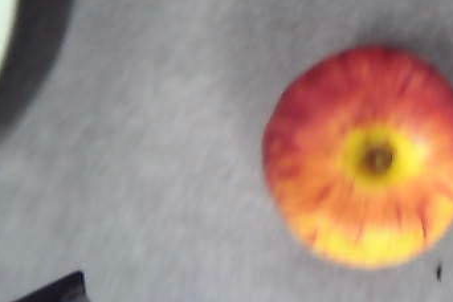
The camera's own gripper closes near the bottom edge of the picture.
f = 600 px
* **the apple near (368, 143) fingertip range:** 6.3 centimeters
